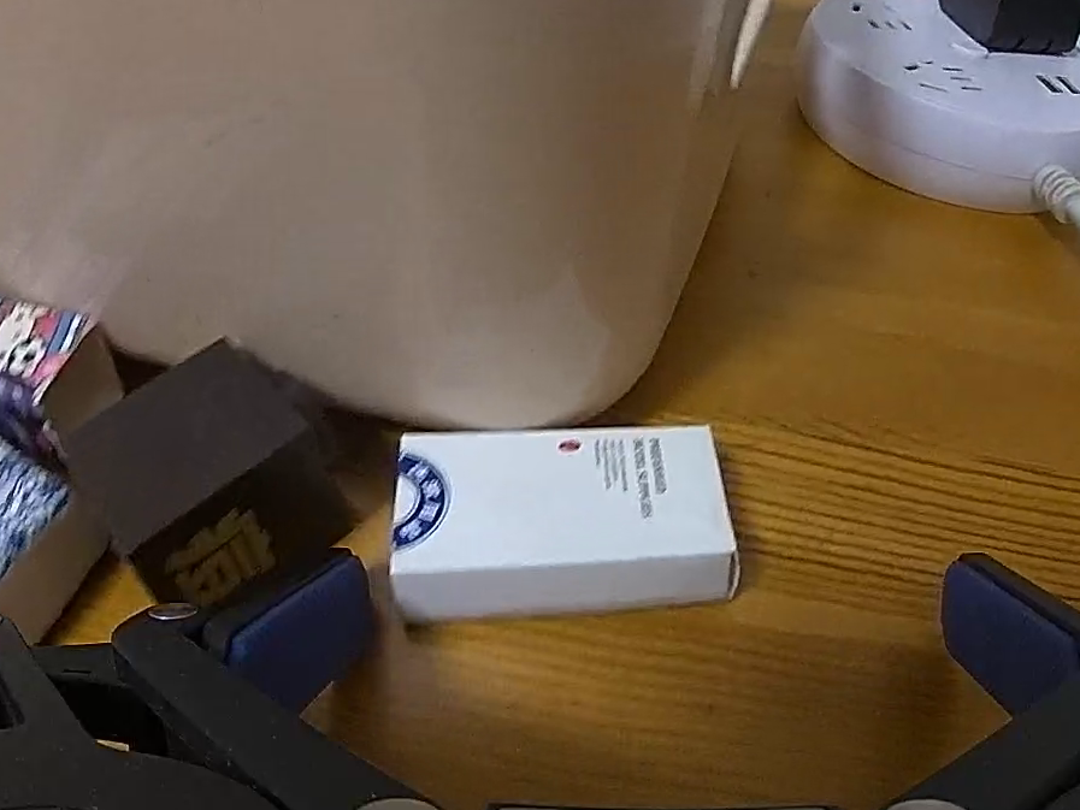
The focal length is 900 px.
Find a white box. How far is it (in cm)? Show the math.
Position in the image: (505, 519)
Edges: (393, 528), (728, 518)
Apparent size = sqrt((728 - 393)^2 + (528 - 518)^2) = 335 px
Actual size ≈ 5.9 cm
Depth = focal length * actual size / apparent size = 900 * 5.9 / 335 = 15.9 cm
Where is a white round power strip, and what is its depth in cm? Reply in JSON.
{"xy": [960, 123], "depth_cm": 24.8}
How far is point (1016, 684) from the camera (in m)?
0.108
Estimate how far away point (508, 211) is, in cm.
13.0
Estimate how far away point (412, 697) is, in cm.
14.1
